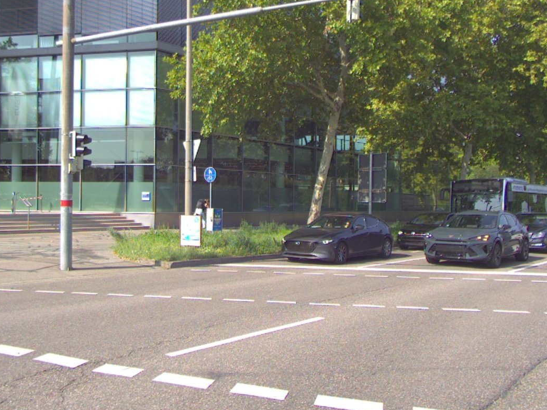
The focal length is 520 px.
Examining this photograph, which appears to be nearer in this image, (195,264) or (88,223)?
(195,264)

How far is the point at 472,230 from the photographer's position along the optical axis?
48.8 feet

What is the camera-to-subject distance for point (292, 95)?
83.6ft

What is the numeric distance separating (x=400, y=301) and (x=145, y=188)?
2007 centimetres

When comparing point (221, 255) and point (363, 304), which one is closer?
point (363, 304)

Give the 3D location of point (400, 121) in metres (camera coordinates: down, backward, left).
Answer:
(-4.36, -29.21, -6.66)

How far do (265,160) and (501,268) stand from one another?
3650 centimetres

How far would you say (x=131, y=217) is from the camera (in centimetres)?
2654

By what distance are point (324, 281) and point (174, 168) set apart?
18561 millimetres

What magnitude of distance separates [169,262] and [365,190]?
14.5m

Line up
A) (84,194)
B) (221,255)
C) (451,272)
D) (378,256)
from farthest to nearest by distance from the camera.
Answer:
(84,194) → (378,256) → (221,255) → (451,272)

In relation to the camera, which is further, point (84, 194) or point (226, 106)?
point (84, 194)

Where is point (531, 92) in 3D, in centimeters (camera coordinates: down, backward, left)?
(-587, -3069, -1379)

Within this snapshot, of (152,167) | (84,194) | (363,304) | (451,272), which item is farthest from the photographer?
(84,194)

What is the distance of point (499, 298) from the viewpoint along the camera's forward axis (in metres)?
9.45

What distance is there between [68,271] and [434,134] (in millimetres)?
32190

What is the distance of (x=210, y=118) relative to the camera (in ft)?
69.9

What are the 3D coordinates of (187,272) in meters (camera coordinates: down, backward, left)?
(1.49, -11.74, 1.98)

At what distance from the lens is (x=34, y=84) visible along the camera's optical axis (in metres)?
26.8

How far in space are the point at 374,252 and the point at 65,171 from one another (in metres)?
10.2

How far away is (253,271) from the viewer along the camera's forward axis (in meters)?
11.9

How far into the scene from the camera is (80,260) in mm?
12432

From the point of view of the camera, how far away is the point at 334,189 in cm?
5698
